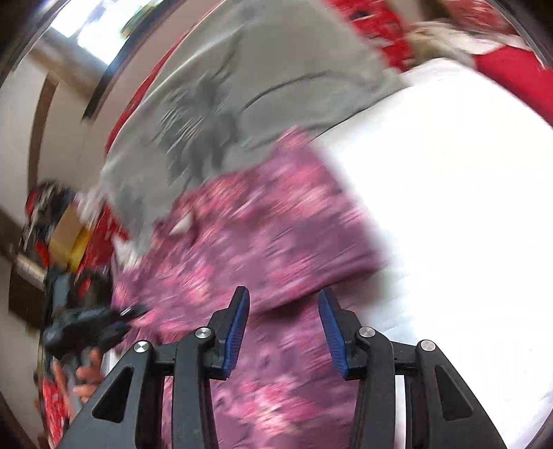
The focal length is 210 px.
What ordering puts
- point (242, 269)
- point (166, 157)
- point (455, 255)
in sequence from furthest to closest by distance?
point (166, 157), point (242, 269), point (455, 255)

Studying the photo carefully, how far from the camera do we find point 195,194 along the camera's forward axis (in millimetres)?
321

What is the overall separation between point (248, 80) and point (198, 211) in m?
0.205

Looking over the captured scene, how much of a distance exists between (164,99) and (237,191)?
20.3 cm

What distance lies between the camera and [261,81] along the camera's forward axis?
0.783 feet

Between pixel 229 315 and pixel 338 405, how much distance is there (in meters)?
0.109

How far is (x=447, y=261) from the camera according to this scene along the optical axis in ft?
0.380

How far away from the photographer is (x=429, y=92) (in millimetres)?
192

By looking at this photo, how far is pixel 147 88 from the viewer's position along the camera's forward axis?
0.299 m

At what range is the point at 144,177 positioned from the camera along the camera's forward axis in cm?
34.1

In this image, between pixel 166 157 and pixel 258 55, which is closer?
pixel 258 55

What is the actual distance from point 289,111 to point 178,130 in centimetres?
17.5

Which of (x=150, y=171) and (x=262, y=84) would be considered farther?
(x=150, y=171)

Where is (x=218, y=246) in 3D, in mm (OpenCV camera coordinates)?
(-71, 27, 257)

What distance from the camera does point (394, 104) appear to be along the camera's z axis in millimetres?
217

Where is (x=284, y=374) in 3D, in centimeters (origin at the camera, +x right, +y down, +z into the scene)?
(0.6, 11.7, 13.8)

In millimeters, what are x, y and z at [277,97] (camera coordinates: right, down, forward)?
(1, -169, 249)

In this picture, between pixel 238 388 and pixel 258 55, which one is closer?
pixel 238 388

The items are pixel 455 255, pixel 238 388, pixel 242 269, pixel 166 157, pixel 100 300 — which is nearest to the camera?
pixel 455 255

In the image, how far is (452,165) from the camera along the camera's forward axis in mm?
141

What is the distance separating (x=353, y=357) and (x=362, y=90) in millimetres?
306

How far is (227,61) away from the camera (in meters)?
0.226
